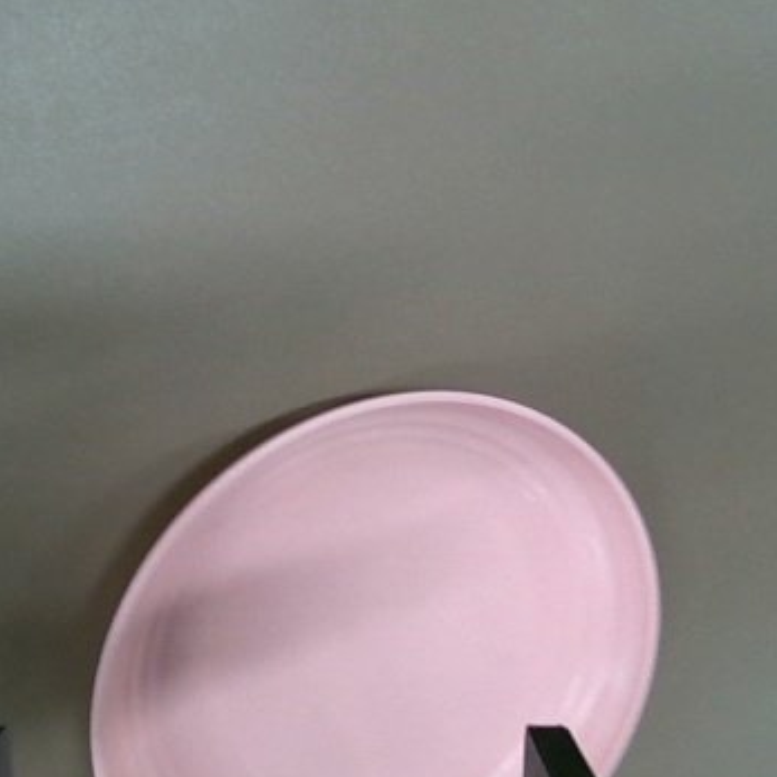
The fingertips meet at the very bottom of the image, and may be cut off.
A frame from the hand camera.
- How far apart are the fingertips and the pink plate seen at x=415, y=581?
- around 14.2 centimeters
